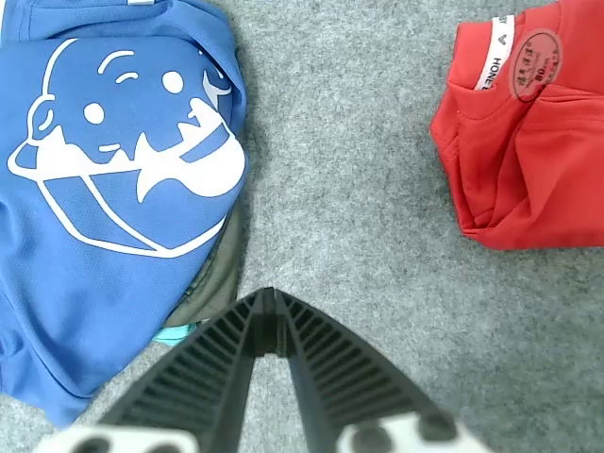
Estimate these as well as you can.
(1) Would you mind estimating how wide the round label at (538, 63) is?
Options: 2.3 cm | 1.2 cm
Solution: 2.3 cm
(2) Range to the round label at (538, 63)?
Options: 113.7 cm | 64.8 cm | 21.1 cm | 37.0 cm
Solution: 21.1 cm
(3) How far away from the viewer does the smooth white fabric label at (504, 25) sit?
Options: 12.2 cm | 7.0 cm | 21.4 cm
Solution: 21.4 cm
